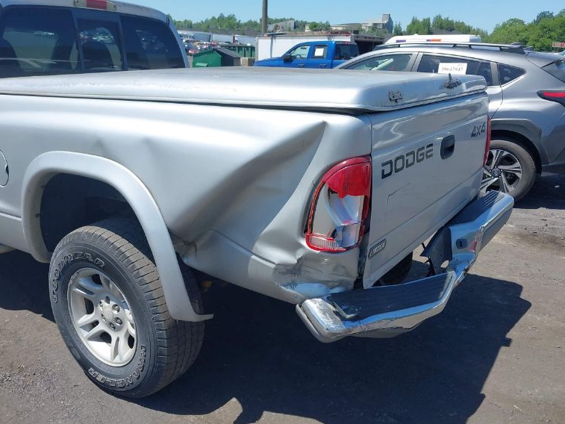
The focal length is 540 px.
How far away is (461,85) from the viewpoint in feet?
10.0

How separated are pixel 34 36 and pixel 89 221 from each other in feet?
4.78

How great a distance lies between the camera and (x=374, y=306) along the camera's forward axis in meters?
2.21

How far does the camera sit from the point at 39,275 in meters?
4.34

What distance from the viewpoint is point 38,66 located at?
12.4 ft

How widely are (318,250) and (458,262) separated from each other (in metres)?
1.07

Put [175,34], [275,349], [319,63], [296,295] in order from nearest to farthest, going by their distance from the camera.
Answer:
[296,295], [275,349], [175,34], [319,63]

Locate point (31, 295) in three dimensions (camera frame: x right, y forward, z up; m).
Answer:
(-1.83, 3.99, -0.61)

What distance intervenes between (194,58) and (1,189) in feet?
61.0

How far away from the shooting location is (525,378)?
3.13 meters

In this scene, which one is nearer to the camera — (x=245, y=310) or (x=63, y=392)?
(x=63, y=392)

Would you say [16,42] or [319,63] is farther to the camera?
[319,63]

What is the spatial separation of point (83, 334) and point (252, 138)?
1.57 meters

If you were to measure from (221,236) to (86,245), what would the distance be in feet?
2.50

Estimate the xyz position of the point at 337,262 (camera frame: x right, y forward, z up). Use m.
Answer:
(0.22, 2.20, -0.20)

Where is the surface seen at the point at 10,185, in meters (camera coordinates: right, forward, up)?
(-1.54, 3.09, 0.15)

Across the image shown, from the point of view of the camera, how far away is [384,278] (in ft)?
11.8

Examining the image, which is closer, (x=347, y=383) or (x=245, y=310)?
(x=347, y=383)

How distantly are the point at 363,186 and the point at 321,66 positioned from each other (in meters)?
15.7

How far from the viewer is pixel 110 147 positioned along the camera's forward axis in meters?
2.50

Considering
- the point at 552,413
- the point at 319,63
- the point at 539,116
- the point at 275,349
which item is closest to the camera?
the point at 552,413

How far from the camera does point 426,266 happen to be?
458cm

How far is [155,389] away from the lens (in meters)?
2.71
